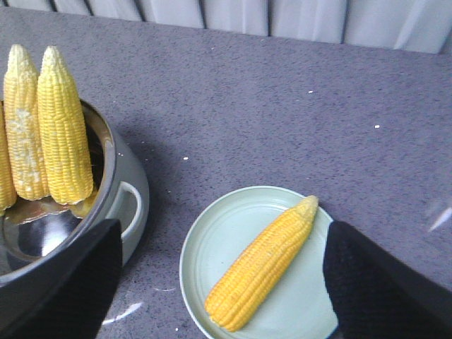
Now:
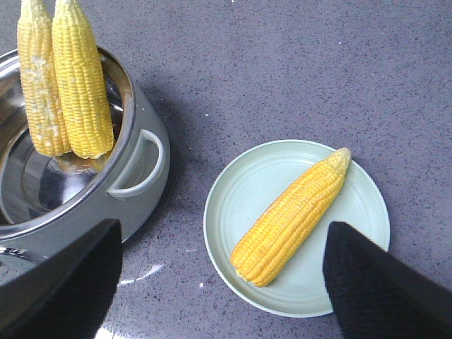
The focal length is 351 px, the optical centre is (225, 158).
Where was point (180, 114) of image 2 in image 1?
[160, 157]
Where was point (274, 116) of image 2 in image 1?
[249, 161]
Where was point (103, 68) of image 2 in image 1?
[85, 120]
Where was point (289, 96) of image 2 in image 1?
[263, 141]
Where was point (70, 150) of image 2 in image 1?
[50, 195]
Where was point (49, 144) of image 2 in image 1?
[29, 189]
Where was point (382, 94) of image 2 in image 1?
[348, 141]
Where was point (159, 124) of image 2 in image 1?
[139, 170]
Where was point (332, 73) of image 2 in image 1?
[303, 121]
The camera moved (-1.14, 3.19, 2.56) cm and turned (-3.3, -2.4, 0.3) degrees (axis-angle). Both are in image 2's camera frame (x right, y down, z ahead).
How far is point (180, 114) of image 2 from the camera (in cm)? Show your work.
In image 1: (160, 157)
Lens distortion: small
Corrected for the turn = (160, 157) rotated by (3.3, 2.4, -0.3) degrees = (175, 137)
Parallax in y = 137 − 114 = 23 px
Pixels from centre = 137 − 158 = -21 px
Depth = (focal length × move down − pixels from centre × move ahead) / parallax = (351 × 3.19 − (-21) × 2.56) / 23 = (1119.69 − (-53.76)) / 23 = 1173.45 / 23 = 51.0 cm
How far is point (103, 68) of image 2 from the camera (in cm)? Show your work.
In image 1: (85, 120)
Lens distortion: small
Corrected for the turn = (85, 120) rotated by (3.3, 2.4, -0.3) degrees = (101, 101)
Parallax in y = 101 − 68 = 33 px
Pixels from centre = 101 − 158 = -57 px
Depth = (focal length × move down − pixels from centre × move ahead) / parallax = (351 × 3.19 − (-57) × 2.56) / 33 = (1119.69 − (-145.92)) / 33 = 1265.61 / 33 = 38.4 cm
